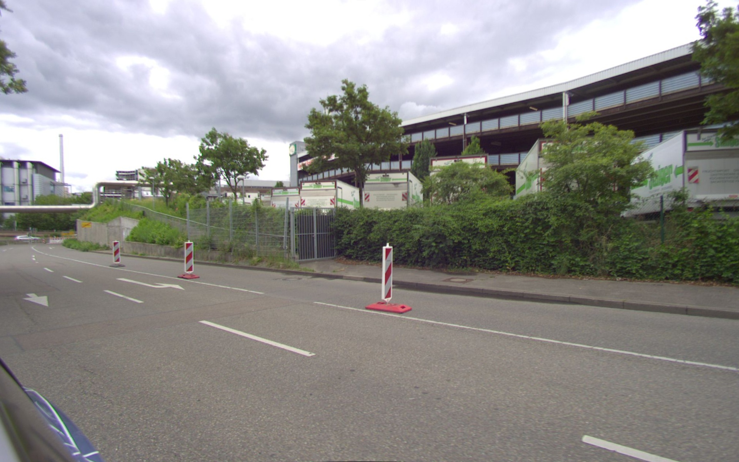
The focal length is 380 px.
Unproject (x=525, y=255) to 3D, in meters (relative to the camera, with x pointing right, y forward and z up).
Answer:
(5.09, 12.04, -0.78)

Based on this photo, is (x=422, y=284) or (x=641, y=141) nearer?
(x=422, y=284)

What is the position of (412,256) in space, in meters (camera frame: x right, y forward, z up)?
(1.84, 14.55, -1.00)

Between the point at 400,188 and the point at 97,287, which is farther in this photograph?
the point at 400,188

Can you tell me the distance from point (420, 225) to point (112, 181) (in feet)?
218

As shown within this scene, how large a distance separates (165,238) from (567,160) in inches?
954

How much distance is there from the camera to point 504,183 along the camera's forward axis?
554 inches

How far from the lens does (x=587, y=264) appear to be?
35.9ft

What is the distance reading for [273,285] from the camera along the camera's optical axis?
10.7m

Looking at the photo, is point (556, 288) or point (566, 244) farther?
point (566, 244)

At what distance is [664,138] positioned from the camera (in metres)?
12.6

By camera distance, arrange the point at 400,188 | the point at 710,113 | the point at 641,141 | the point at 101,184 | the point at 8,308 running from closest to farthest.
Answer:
the point at 8,308, the point at 710,113, the point at 641,141, the point at 400,188, the point at 101,184

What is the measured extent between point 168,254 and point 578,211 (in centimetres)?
2323

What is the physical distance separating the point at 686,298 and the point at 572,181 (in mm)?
5236

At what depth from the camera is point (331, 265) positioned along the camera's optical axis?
1499 centimetres

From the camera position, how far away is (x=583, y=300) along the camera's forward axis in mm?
8303

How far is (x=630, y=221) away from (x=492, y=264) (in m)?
4.04

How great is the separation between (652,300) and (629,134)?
7.21 meters

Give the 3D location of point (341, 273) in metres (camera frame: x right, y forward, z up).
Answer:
(-0.76, 13.12, -1.44)

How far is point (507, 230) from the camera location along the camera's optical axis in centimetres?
1226

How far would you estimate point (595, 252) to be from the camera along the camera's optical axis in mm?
11696

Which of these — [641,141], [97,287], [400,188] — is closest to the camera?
[97,287]

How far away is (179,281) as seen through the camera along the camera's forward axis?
38.8 ft
